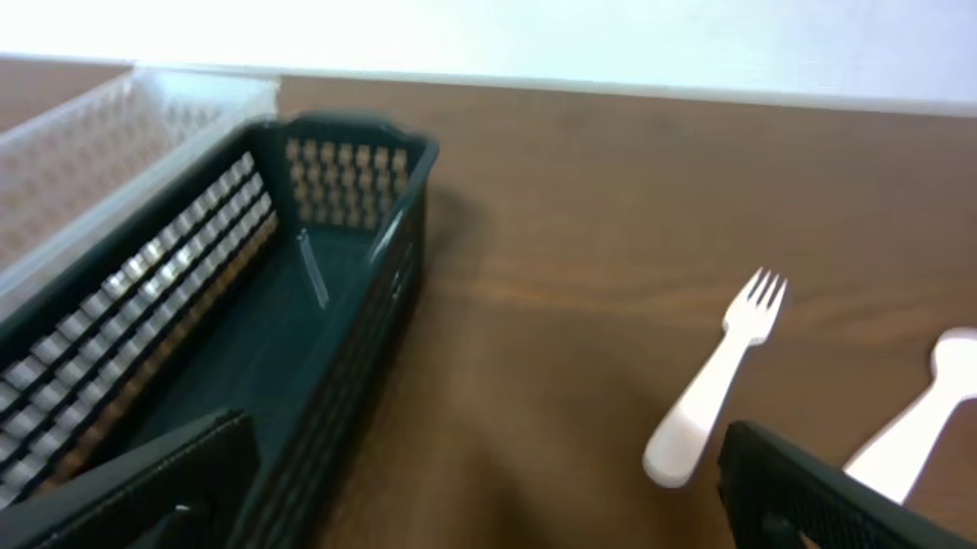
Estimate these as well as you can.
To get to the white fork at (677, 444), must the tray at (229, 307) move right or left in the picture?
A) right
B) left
A)
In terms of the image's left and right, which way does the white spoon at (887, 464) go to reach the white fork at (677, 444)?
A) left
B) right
A)
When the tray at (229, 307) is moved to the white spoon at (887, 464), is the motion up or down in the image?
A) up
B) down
B)
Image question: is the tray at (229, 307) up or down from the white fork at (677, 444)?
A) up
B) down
A)
